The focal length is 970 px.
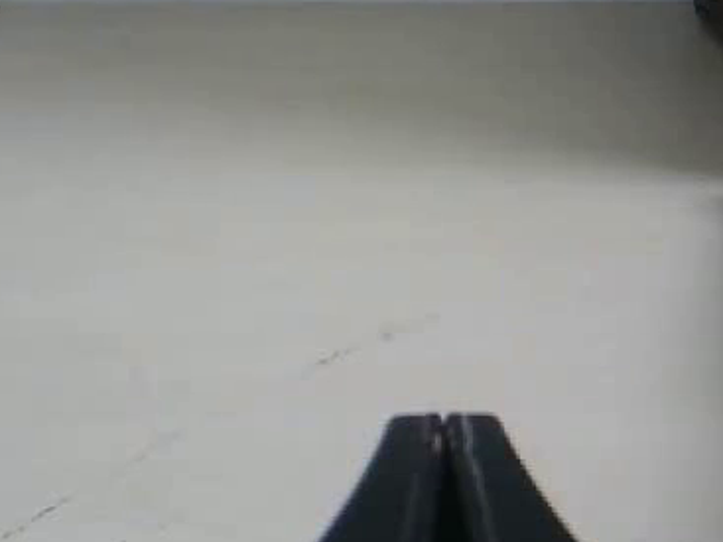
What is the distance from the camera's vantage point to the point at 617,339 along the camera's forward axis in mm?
385

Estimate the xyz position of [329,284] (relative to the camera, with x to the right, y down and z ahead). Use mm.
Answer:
(-13, 6, 420)

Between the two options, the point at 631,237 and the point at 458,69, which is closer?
the point at 631,237

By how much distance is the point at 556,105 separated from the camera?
0.543m

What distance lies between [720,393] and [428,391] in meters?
0.110

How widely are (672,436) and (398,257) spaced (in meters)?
0.147

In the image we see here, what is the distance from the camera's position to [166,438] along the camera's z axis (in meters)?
0.355

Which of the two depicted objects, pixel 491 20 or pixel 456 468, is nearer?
pixel 456 468

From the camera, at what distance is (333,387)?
0.372m

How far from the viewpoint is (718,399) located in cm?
35.7

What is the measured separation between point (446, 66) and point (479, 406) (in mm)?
286

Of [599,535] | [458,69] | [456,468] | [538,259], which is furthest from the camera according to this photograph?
[458,69]

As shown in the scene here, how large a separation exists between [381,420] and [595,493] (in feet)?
0.265

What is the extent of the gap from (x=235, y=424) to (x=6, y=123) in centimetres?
27.1

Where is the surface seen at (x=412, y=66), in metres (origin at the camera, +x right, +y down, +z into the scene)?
(0.031, -0.125, 0.586)

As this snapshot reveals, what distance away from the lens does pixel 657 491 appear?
32.5 centimetres

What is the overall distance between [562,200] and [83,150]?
0.249 meters

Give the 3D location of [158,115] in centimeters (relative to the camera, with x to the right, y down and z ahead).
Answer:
(-11.2, -8.7, 54.6)

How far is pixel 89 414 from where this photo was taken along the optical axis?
36.7 centimetres

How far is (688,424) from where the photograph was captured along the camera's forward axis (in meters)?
0.347

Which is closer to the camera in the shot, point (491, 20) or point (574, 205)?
point (574, 205)

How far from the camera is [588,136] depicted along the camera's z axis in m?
0.514

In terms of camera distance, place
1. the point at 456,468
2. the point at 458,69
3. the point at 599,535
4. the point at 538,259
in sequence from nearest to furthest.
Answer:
the point at 456,468, the point at 599,535, the point at 538,259, the point at 458,69
